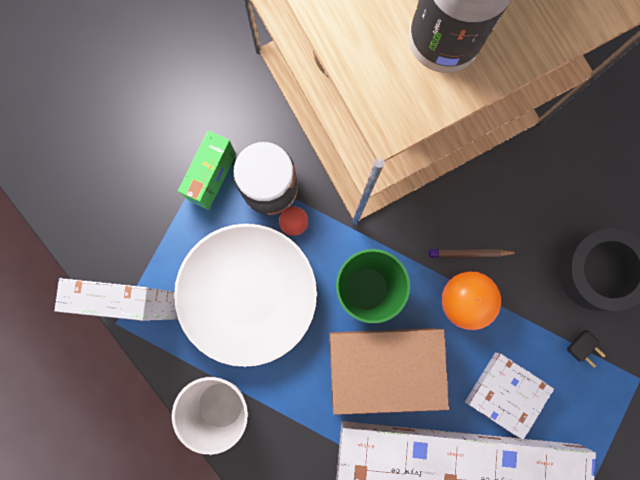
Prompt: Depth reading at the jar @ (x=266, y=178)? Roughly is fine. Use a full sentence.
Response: The estimated depth of the jar @ (x=266, y=178) from the camera is 32 inches.

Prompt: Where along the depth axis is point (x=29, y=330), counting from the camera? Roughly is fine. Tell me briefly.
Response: Point (x=29, y=330) appears at a camera distance of 53 inches.

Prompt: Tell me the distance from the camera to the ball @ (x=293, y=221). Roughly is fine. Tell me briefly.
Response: The depth of the ball @ (x=293, y=221) is 35 inches.

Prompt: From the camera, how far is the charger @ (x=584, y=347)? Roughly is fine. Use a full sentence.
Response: In this image, the depth of the charger @ (x=584, y=347) is roughly 35 inches.

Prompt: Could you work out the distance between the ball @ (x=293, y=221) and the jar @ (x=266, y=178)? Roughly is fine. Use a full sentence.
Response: The distance from the ball @ (x=293, y=221) to the jar @ (x=266, y=178) is 4 inches.

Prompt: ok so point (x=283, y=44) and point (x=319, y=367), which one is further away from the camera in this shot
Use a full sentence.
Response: Depth comparison of point (x=283, y=44) and point (x=319, y=367): the farther is point (x=319, y=367).

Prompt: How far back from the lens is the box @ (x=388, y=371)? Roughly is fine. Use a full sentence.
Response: The camera sees the box @ (x=388, y=371) at a depth of 32 inches.

